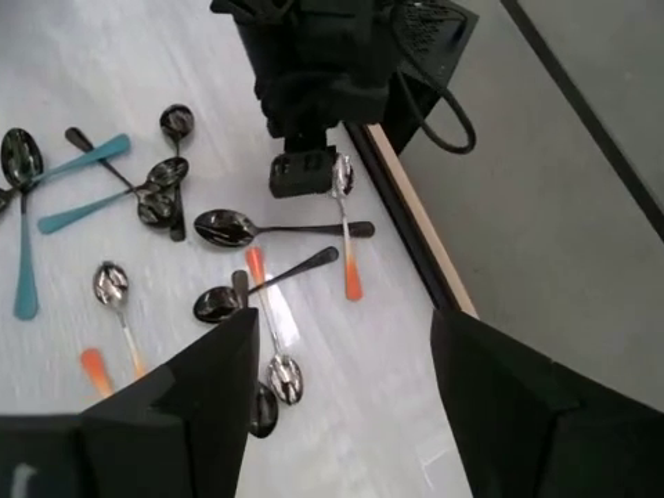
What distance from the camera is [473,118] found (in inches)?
67.99

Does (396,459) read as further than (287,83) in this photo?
Yes

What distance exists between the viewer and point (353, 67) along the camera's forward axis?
0.345 m

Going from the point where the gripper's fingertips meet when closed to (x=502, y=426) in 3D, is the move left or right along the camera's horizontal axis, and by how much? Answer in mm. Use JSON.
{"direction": "right", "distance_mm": 27}

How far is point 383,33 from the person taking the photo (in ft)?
1.086

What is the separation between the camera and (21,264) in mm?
437

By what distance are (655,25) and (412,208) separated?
2.215 m

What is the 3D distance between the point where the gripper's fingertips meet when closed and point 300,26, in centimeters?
29.5

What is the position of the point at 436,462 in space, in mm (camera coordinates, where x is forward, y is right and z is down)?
(475, 107, 223)

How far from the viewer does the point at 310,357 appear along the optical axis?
47.9 centimetres

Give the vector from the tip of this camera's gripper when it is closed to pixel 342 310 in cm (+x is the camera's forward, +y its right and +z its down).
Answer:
(39.2, 0.9, 4.9)

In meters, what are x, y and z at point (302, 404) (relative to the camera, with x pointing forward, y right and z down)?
(0.463, -0.032, 0.161)

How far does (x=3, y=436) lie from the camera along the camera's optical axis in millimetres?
33

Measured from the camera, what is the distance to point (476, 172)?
1.652 meters

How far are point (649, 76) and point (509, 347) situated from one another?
239.1 cm

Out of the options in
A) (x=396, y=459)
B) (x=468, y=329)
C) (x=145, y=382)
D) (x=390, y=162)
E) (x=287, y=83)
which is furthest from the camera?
(x=390, y=162)

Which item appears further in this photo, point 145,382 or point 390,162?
point 390,162

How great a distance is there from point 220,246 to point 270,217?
67 millimetres

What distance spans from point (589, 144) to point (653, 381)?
868 millimetres

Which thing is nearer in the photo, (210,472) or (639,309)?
(210,472)

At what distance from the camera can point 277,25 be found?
34.2 centimetres

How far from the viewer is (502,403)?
75 millimetres

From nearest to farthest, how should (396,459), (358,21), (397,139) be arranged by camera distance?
(358,21), (396,459), (397,139)

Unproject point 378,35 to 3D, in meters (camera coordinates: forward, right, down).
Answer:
(0.328, 0.032, -0.154)

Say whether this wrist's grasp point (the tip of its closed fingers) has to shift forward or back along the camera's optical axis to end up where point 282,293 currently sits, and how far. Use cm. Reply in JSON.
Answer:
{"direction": "forward", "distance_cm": 38.3}

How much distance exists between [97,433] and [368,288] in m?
0.481

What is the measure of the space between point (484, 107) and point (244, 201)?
4.893 feet
